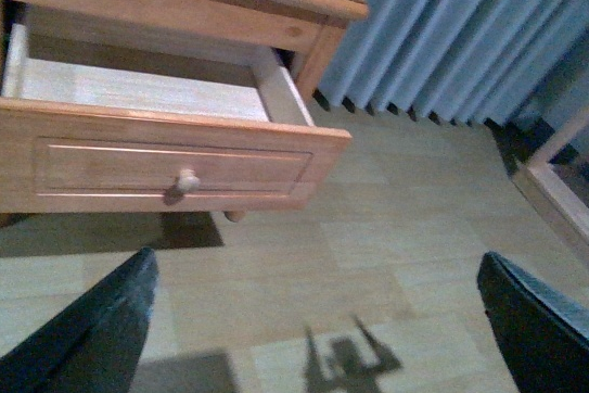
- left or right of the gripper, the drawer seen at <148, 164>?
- left
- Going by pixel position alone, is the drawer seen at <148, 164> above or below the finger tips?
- above
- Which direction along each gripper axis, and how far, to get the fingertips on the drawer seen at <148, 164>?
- 14.0 cm to the left / 14.4 cm down / 31.5 cm forward
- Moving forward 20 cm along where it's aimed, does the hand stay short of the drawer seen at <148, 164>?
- yes
